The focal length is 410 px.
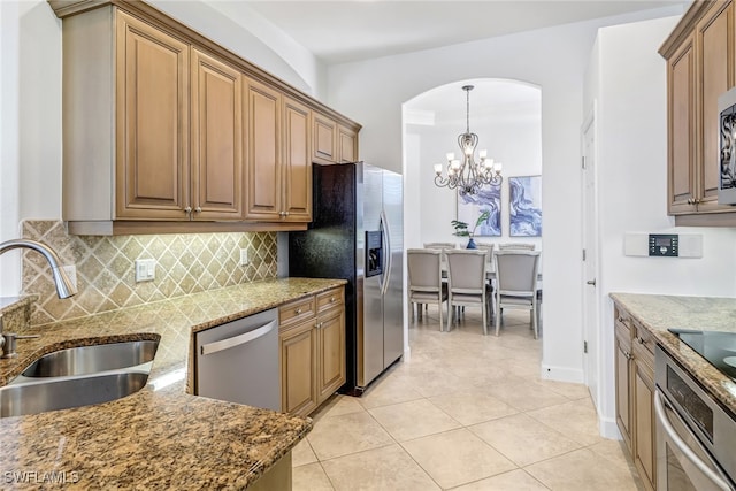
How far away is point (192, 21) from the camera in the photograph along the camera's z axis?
2684 millimetres

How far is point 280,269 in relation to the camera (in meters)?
3.37

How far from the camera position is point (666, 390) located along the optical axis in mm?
1510

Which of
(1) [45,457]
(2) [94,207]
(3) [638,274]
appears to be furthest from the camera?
(3) [638,274]

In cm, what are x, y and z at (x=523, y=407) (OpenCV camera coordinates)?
(111, 116, 295)

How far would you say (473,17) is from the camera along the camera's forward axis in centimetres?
323

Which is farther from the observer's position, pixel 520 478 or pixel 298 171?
pixel 298 171

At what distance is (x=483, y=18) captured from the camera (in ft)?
10.7

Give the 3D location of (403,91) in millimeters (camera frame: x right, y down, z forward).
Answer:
(331, -1453, 3893)

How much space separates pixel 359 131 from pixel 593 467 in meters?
3.19

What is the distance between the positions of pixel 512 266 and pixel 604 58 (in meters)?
2.69

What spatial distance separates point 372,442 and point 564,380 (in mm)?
1840

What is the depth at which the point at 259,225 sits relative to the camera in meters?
2.65

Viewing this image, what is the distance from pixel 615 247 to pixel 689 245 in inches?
14.0

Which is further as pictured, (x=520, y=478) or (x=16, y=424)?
(x=520, y=478)

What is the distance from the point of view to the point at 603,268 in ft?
8.19

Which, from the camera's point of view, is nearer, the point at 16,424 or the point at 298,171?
the point at 16,424

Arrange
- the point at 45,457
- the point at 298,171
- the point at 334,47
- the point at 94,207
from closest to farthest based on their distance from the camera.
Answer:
the point at 45,457 → the point at 94,207 → the point at 298,171 → the point at 334,47

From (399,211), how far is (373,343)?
1207 millimetres

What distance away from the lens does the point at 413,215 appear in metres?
7.12

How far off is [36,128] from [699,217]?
311cm

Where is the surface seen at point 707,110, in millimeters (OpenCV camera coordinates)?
(1489, -590, 1809)

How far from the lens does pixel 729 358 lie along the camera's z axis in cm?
134
